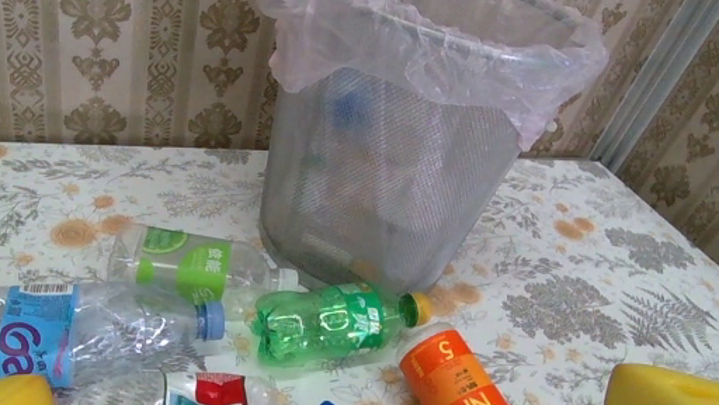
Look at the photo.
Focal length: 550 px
Leave the leftmost of the two items and take the other. Which one gets taken, the green bottle located at column 330, row 322 or the blue-capped bottle located at column 77, row 335?
Answer: the green bottle
If a robot that mixes up left and right were told to grab the one on the left in this view, which of the blue-capped bottle located at column 77, row 335 or the green bottle located at column 330, row 322 would it grab?
Answer: the green bottle
